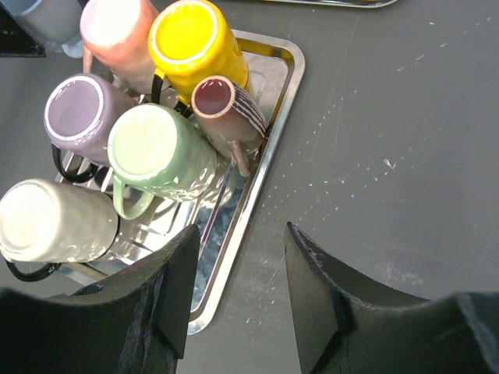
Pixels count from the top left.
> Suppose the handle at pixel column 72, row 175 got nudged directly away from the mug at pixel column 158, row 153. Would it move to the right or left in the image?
left
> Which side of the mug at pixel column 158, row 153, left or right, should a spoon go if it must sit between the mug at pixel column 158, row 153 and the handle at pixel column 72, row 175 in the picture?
left
